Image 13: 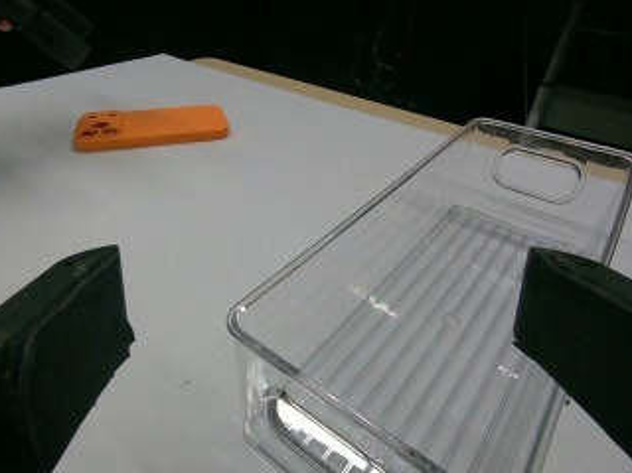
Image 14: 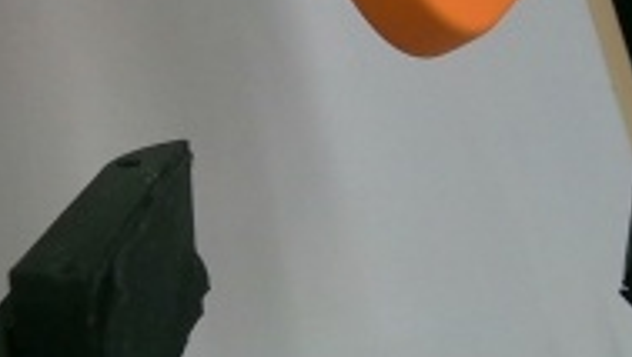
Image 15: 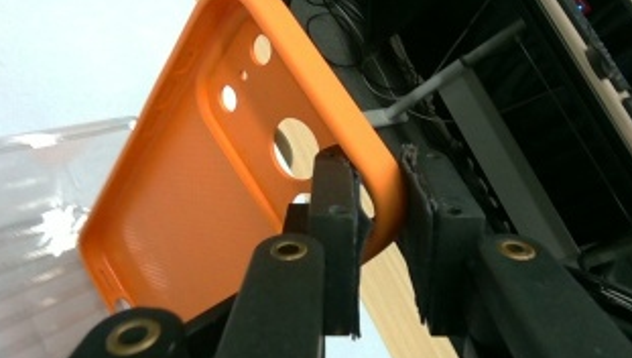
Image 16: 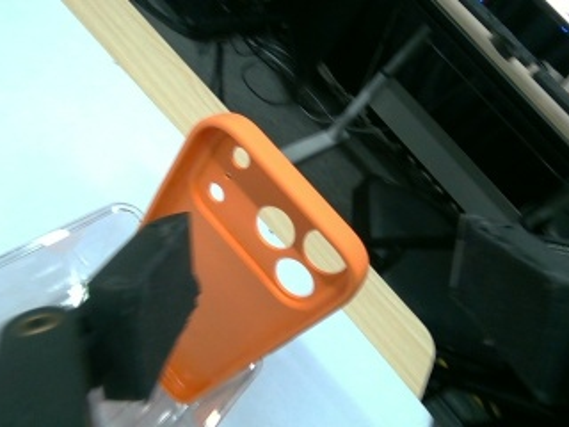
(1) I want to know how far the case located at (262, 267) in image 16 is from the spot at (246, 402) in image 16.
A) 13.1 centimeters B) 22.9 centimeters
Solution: A)
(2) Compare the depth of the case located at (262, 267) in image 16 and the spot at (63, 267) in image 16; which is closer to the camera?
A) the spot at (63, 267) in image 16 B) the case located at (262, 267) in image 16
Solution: B)
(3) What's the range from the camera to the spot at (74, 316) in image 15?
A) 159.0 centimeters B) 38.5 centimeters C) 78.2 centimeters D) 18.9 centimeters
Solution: D)
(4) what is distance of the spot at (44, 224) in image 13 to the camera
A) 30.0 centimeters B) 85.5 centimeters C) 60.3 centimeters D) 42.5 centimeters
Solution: A)
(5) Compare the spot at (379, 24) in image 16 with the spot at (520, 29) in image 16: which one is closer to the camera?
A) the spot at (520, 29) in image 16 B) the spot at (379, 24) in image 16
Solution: A)
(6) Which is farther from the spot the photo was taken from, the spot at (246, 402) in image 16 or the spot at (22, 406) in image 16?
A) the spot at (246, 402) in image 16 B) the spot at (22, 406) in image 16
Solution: A)
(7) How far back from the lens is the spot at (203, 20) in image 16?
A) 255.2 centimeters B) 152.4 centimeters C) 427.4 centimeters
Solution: B)
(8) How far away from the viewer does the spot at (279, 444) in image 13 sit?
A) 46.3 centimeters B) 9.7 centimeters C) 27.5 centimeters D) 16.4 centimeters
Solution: D)
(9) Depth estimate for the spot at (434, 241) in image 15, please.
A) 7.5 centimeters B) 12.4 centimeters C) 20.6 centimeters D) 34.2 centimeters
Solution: A)
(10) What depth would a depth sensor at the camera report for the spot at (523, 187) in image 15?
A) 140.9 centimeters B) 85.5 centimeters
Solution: A)
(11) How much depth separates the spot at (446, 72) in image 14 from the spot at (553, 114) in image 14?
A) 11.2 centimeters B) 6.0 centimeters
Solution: B)
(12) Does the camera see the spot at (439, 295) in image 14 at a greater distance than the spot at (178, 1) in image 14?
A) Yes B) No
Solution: A)
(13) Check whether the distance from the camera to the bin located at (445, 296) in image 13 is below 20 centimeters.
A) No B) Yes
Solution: A)
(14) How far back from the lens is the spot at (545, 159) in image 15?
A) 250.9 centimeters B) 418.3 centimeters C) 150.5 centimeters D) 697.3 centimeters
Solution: C)
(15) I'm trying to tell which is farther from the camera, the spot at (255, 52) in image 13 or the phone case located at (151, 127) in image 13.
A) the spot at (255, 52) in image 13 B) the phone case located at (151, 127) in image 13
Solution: A)
